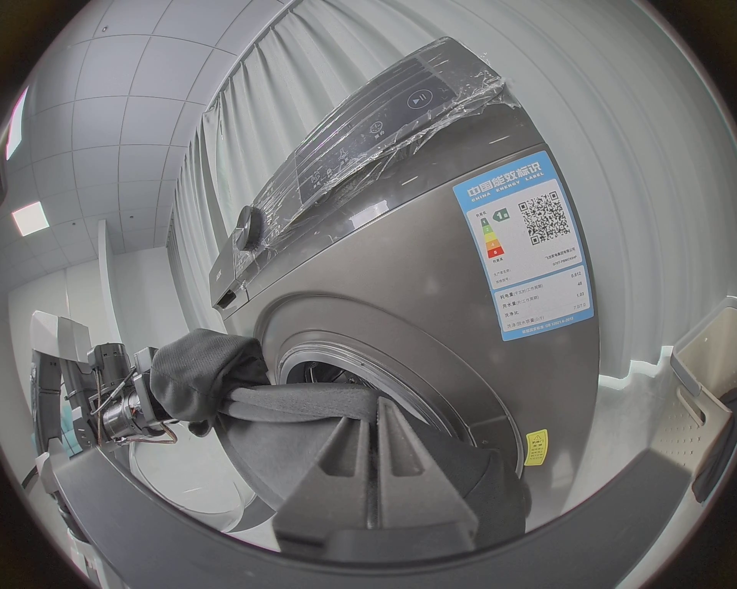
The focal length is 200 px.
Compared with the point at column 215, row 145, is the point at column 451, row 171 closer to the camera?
Yes.
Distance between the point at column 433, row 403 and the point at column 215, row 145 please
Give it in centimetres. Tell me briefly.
Looks like 217.3 cm.
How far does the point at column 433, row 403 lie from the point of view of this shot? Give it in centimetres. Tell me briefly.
Roughly 17.3 cm from the viewpoint.
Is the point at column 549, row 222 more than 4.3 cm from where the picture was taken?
Yes.
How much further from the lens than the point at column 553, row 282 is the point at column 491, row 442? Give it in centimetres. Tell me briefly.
5.0 cm farther.
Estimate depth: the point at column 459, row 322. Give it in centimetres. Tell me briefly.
Depth: 13.5 cm.
